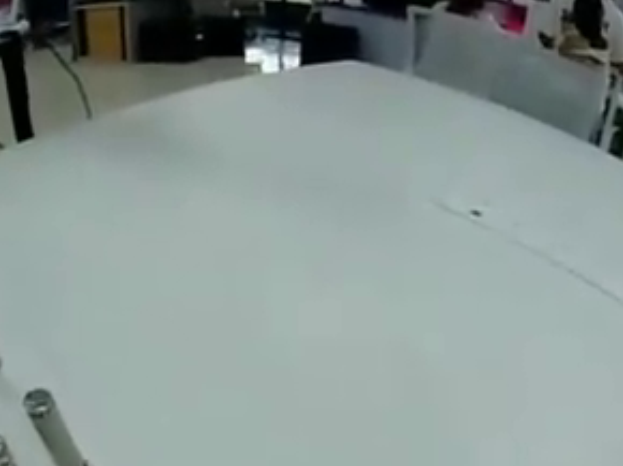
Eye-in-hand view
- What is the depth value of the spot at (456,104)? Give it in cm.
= 88
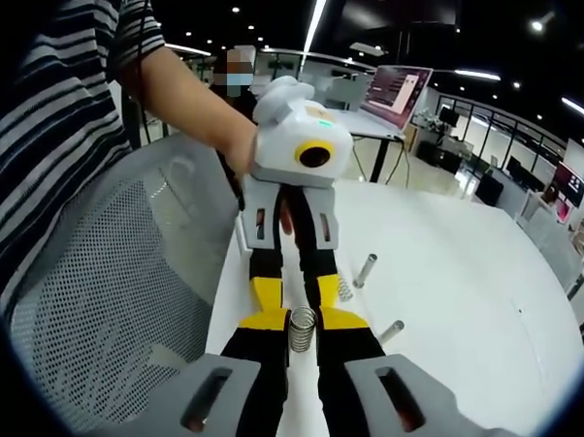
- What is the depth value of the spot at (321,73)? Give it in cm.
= 448
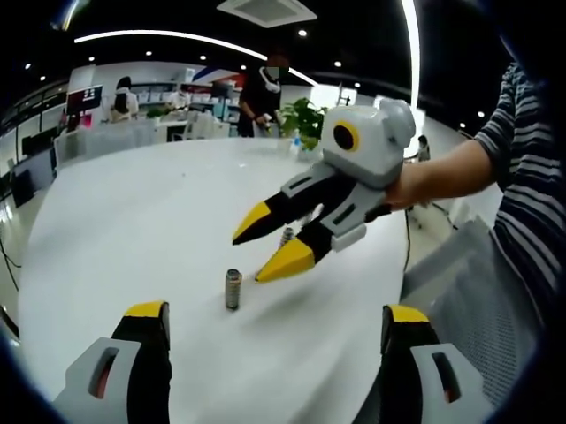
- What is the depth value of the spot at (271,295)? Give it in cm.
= 21
